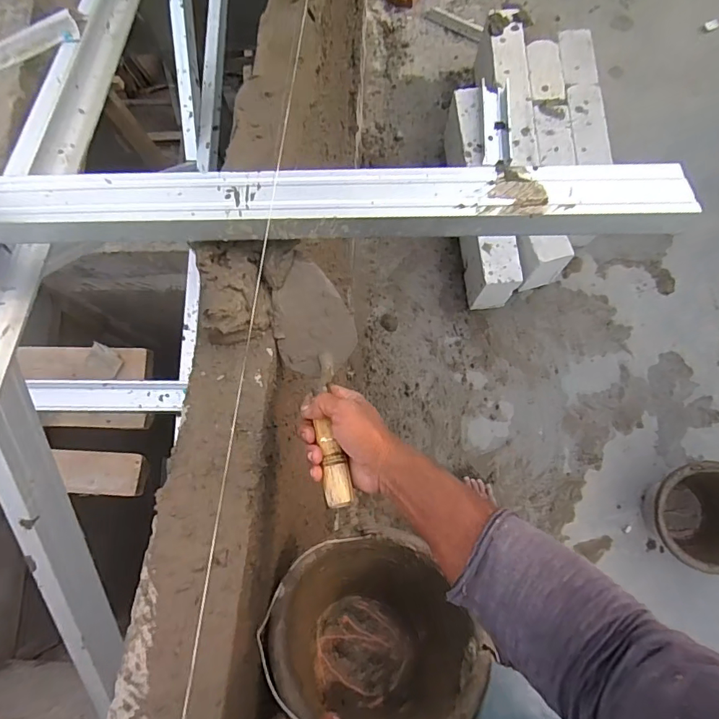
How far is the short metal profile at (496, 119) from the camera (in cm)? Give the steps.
Endpoints: (494, 88), (497, 165)
Physical size ≈ 21.3 cm
Size in pixels = √((497 − 494)² + (165 − 88)²) = 77 px
Focal length ≈ 460 px
Depth = focal length × physical size / size in pixels = 460 × 21.3 / 77 = 127.2 cm
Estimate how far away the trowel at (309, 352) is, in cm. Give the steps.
Endpoints: (282, 281), (350, 504)
Physical size ≈ 26.5 cm
Size in pixels = √((350 − 282)² + (504 − 281)²) = 233 px
Depth = focal length × physical size / size in pixels = 460 × 26.5 / 233 = 52.3 cm
